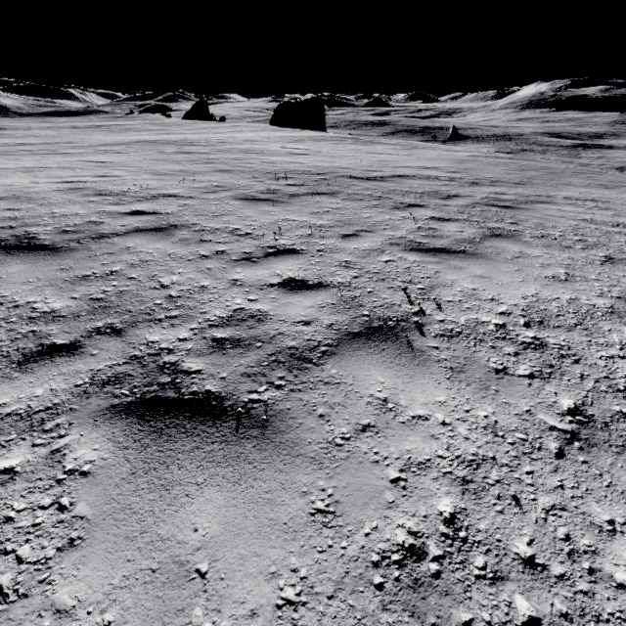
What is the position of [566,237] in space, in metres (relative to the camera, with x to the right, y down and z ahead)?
(4.56, -1.36, 5.63)

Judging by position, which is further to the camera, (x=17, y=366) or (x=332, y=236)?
(x=332, y=236)

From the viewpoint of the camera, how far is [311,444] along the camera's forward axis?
6.17 ft

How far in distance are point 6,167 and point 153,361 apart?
43.1 ft

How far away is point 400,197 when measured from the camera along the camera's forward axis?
25.4 ft

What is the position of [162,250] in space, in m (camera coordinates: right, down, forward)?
(-2.09, -0.86, 4.35)

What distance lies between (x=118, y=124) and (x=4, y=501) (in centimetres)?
8717

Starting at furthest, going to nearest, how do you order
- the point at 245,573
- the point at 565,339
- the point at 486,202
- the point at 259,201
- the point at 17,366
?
the point at 486,202
the point at 259,201
the point at 565,339
the point at 17,366
the point at 245,573

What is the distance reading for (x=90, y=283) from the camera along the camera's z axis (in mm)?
3525

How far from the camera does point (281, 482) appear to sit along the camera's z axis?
1.68 metres

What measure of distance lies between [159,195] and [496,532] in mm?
7973

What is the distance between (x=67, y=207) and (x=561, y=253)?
344 inches

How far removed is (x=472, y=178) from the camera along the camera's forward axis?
10938mm

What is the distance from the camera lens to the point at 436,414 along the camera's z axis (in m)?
2.10

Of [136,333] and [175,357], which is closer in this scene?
[175,357]

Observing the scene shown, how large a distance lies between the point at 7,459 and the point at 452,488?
2.47 meters

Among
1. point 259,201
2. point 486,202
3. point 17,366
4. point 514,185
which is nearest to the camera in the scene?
point 17,366

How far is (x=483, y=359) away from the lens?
259 centimetres

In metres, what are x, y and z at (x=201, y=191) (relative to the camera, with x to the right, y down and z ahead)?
(-2.67, -2.93, 7.52)

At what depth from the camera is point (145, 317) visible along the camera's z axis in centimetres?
298

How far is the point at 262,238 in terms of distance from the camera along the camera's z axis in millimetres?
4922

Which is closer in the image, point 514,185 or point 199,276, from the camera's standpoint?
point 199,276

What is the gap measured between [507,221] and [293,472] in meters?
6.72
